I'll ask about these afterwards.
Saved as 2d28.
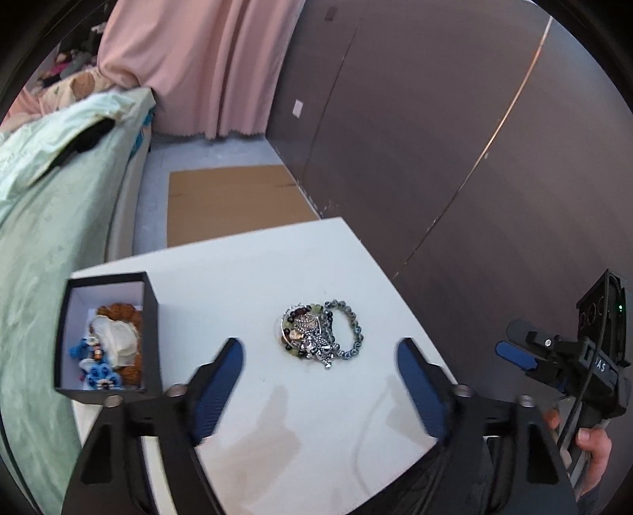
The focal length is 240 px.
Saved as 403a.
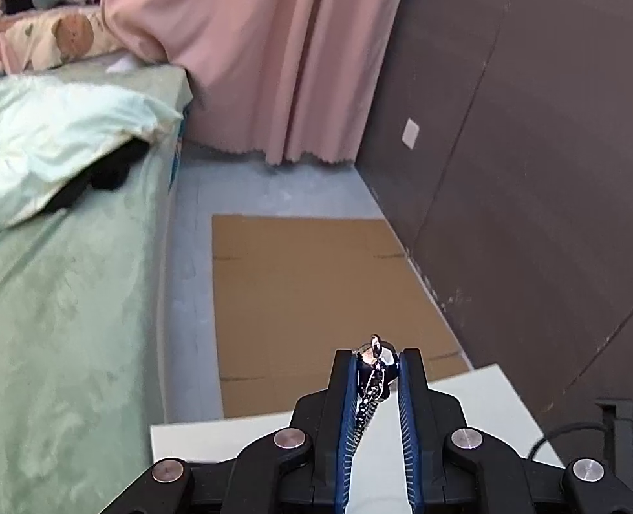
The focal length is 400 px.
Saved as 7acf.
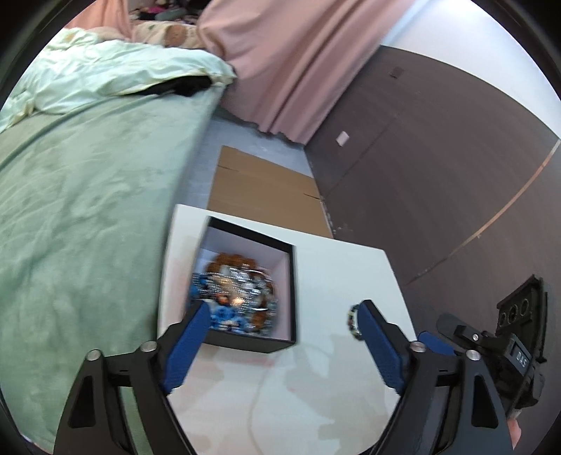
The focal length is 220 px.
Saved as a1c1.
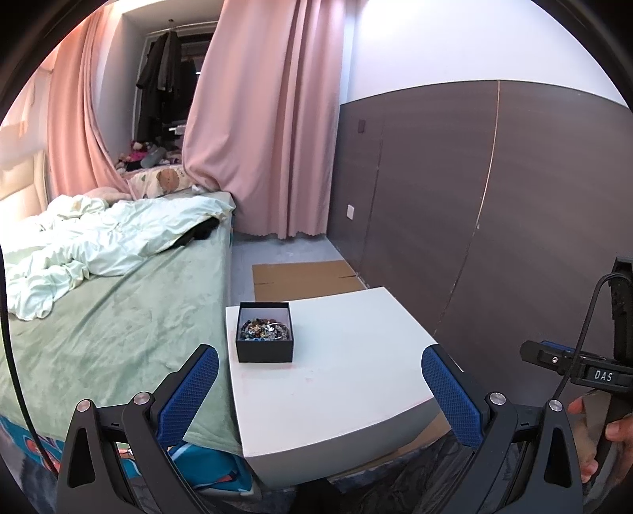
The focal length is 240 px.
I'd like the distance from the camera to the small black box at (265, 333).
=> About 446 millimeters.
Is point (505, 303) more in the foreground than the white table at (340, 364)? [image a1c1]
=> No.
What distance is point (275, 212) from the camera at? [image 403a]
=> About 1456 millimeters.
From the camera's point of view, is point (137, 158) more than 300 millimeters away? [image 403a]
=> Yes.
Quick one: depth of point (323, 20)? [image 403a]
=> About 1285 millimeters.
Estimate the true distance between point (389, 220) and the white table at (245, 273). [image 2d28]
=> About 588 millimeters.
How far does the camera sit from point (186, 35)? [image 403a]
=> About 1224 millimeters.
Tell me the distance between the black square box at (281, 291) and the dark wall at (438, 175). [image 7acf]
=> About 799 millimeters.
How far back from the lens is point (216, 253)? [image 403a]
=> About 1224 millimeters.
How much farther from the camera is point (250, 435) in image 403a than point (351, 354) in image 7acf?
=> 103 millimeters.
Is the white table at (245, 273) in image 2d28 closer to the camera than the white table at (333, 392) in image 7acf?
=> No.
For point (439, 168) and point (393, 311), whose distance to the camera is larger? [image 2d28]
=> Point (439, 168).
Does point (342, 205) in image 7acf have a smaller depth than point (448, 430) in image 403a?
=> No.
